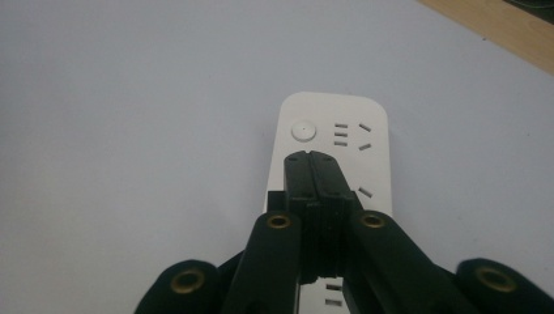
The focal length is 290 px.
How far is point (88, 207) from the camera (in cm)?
18.5
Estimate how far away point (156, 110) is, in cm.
22.3
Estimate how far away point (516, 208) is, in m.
0.180
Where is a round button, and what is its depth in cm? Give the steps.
Pixel: (303, 131)
Opposite edges: (292, 131), (315, 131)
Size in pixels = 315 − 292 = 23 px
Actual size ≈ 1.4 cm
Distance = focal length × actual size / size in pixels = 290 × 1.4 / 23 = 17.7 cm
